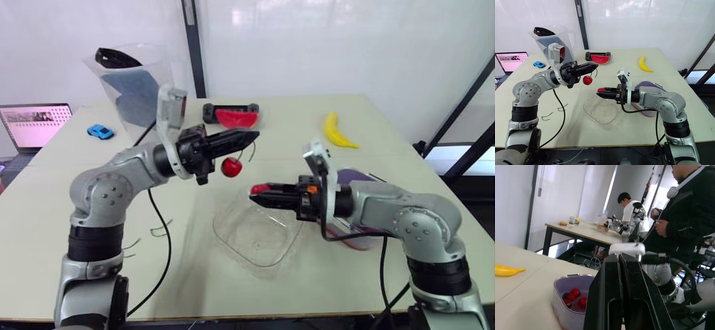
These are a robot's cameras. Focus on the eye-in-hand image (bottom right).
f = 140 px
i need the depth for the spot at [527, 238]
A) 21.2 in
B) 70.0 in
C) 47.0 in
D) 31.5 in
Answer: C
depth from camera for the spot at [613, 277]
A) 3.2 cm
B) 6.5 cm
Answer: B
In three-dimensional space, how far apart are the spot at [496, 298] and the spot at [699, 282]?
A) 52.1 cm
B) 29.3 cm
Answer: A
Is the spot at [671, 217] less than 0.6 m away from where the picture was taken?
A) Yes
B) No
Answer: B
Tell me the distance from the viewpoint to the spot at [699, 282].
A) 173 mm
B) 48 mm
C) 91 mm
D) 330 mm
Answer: D
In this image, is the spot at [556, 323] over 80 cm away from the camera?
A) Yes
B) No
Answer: B
